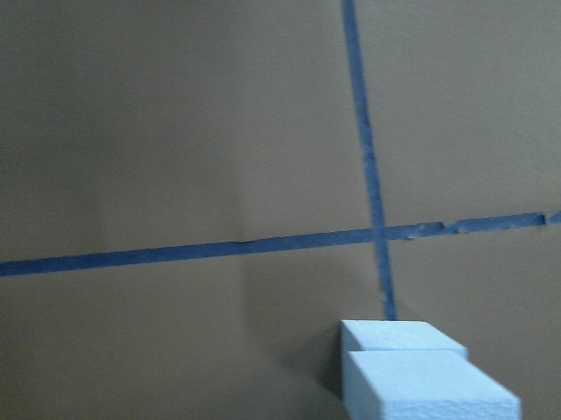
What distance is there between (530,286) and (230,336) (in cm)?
22.3

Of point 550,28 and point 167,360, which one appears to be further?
point 550,28

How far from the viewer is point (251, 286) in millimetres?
287

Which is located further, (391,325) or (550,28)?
(550,28)

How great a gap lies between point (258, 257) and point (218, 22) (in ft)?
0.554

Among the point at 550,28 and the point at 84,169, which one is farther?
the point at 550,28

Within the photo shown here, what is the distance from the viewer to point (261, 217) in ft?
0.943

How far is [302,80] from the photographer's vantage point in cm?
29.0

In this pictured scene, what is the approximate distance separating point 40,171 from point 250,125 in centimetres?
14.7

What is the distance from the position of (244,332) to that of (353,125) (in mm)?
167

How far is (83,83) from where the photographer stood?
28.1 cm

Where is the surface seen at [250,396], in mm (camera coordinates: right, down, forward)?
(-21, 131, 287)

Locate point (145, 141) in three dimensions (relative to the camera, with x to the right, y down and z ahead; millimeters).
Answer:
(-93, -49, 282)

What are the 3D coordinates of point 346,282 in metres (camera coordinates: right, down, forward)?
(0.047, 0.051, 0.292)

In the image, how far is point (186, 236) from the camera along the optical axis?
28.4cm

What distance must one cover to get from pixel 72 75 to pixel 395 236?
253 mm

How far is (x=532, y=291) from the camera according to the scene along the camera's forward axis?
30.1cm

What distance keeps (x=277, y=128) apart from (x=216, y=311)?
0.449 feet

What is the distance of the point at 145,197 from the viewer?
28.2cm

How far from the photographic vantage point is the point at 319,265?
0.290m

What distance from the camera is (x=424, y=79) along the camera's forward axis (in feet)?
0.972
